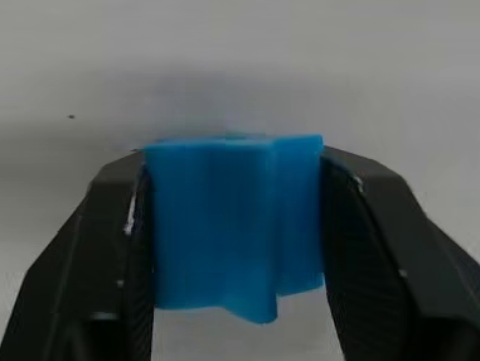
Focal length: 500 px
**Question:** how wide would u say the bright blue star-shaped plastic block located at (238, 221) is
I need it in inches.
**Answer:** Roughly 1.1 inches.

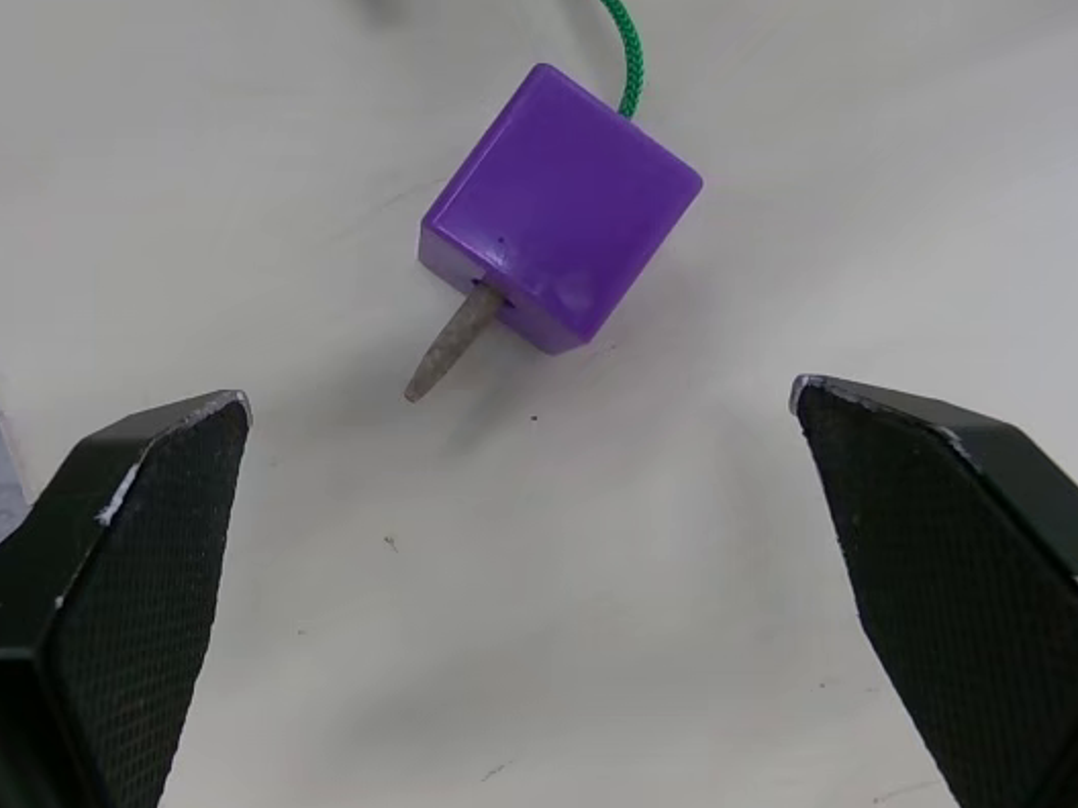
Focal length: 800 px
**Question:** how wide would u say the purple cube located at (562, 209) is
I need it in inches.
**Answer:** Roughly 1.1 inches.

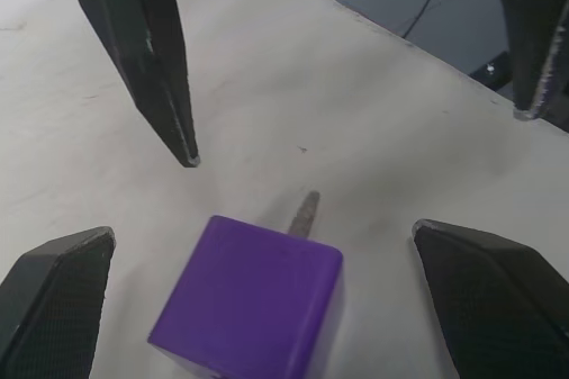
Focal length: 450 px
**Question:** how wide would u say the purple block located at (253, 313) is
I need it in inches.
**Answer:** Roughly 1.1 inches.

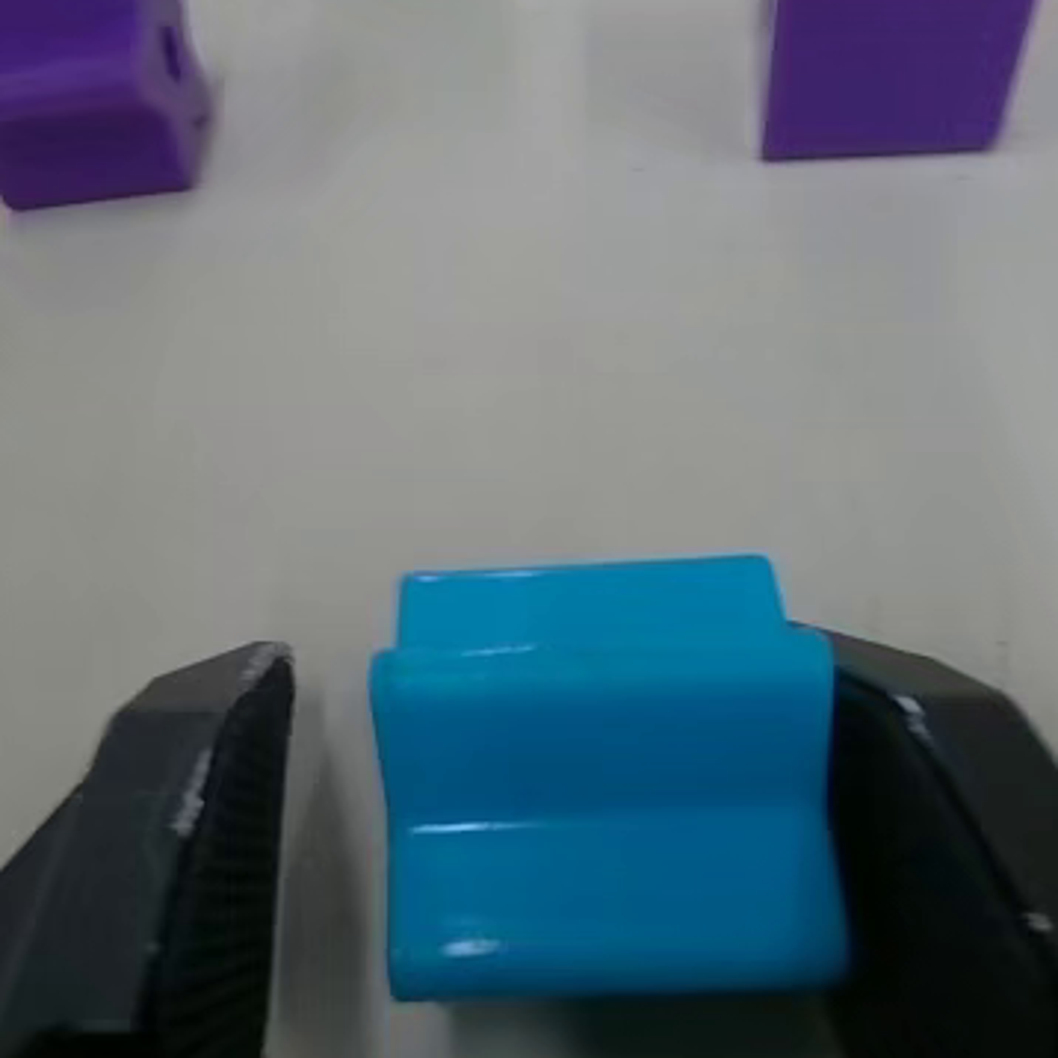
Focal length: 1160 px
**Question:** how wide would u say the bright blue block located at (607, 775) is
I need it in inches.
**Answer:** Roughly 1.2 inches.

